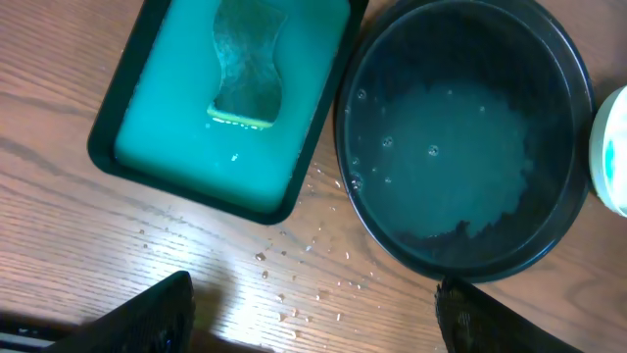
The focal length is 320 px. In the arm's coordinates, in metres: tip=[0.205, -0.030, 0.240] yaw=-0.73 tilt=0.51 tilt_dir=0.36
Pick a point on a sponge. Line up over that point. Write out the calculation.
Sponge: at (245, 68)
Going straight down, the gripper lands at: (255, 206)
Offset right in the picture ≈ -0.012 m
Offset up in the picture ≈ 0.137 m
Picture right, in the arm's axes = (cos(yaw), sin(yaw)) = (cos(-0.73), sin(-0.73)) = (0.745, -0.667)
Picture up, in the arm's axes = (-sin(yaw), cos(yaw)) = (0.667, 0.745)
Move = offset right * picture right + offset up * picture up = -0.012 * (0.745, -0.667) + 0.137 * (0.667, 0.745) = (0.082, 0.110) m
Goal = tip + move = (0.205, -0.030) + (0.082, 0.110) = (0.287, 0.080) m
Length of the move = sqrt(0.082^2 + 0.110^2) = 0.137 m
Lined up to begin with (within 0.02 m)? 0.137 >= 0.02, so no
